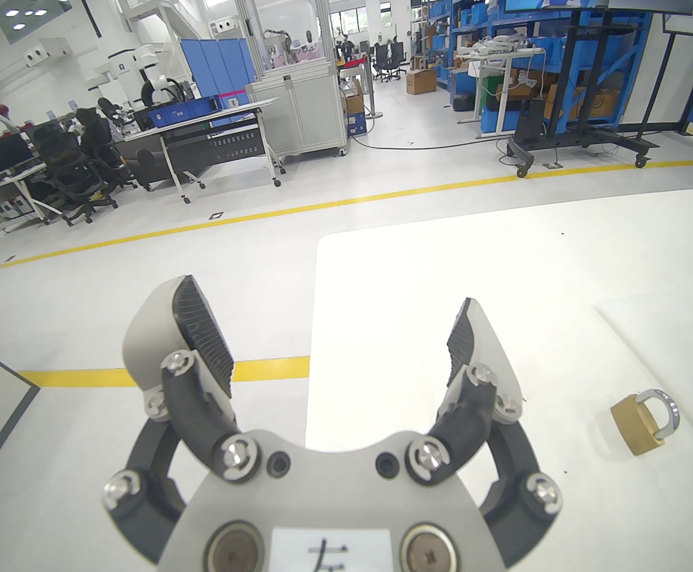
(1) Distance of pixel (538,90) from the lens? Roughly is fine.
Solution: 248 cm
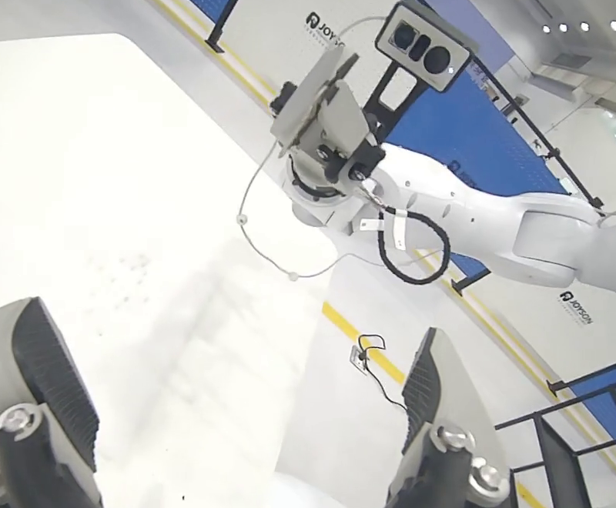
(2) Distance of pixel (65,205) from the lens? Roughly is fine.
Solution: 37 cm
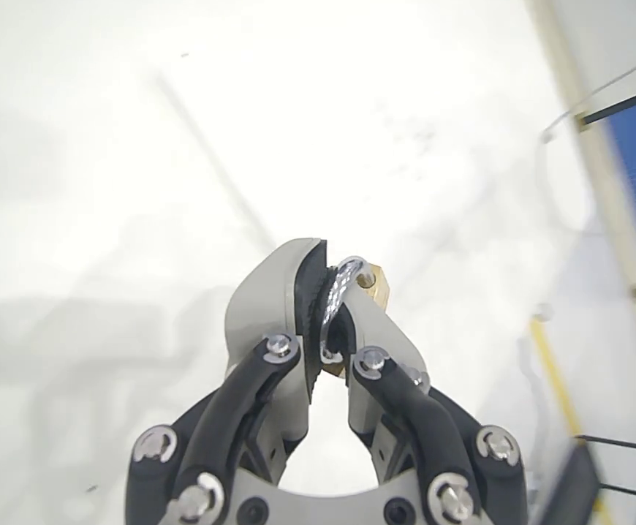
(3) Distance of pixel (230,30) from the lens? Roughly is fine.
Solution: 22 cm
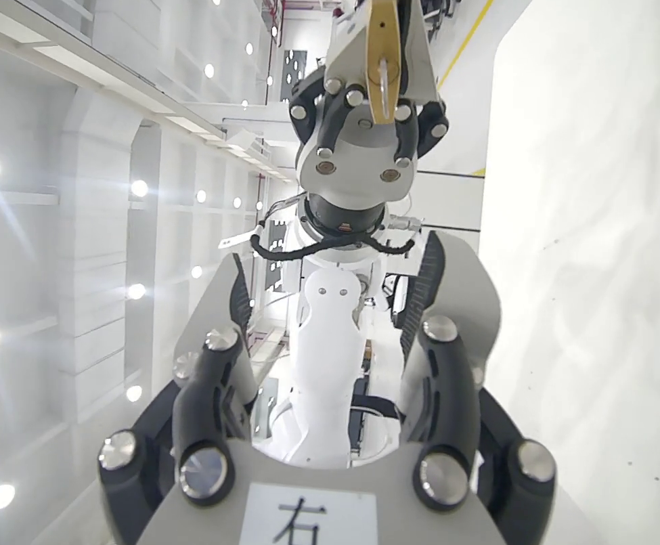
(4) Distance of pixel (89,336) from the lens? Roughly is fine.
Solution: 370 cm
